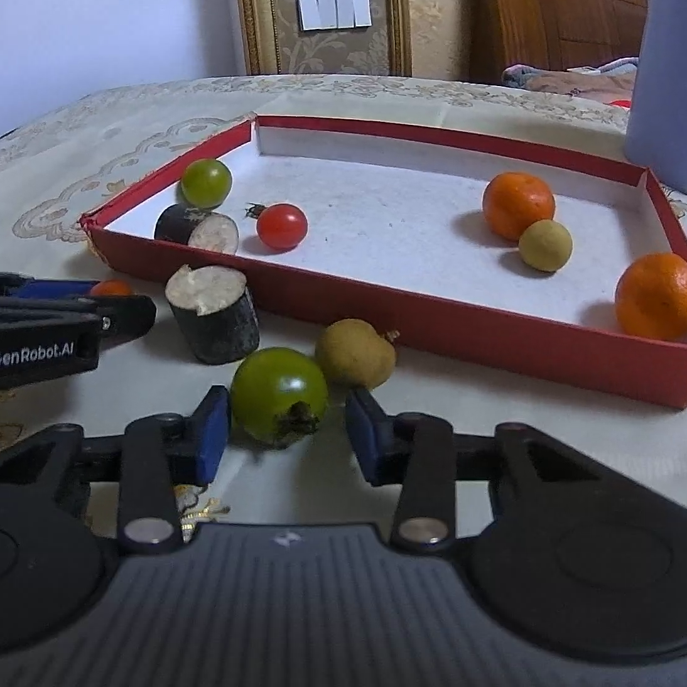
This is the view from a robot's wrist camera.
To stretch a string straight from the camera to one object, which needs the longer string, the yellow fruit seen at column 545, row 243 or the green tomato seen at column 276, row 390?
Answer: the yellow fruit
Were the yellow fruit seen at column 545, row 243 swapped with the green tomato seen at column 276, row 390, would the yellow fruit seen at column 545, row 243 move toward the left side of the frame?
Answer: yes
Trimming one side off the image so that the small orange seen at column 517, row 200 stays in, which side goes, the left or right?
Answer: left
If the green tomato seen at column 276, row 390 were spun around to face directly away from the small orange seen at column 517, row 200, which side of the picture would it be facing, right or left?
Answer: left
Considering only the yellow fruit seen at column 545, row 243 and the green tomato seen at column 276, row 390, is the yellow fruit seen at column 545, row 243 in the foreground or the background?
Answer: the background
